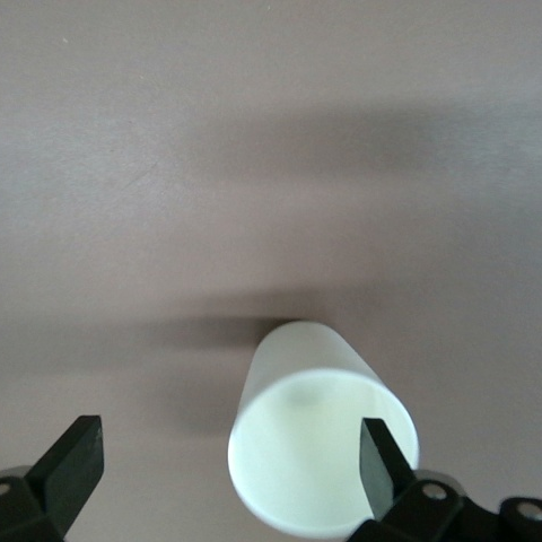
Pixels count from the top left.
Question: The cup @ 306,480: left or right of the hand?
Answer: right

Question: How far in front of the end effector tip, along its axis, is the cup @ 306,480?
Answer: 0.9 in

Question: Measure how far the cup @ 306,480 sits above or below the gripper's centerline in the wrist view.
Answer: down: 1.1 in

